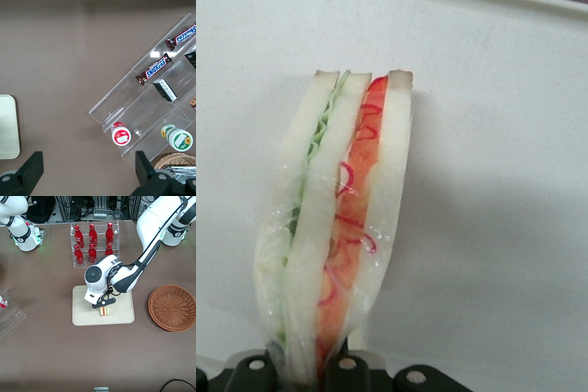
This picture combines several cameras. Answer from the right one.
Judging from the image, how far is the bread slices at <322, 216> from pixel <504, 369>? 6.9 inches
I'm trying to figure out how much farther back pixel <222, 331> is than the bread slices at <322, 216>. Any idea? 4.4 inches
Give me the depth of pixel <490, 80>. 8.5 inches
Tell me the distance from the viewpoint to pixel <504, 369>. 10.0 inches
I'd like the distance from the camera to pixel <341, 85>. 7.2 inches
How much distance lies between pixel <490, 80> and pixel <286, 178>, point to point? 4.8 inches
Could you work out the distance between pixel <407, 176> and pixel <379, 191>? 3.1 inches
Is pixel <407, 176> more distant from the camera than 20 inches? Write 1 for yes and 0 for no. 0
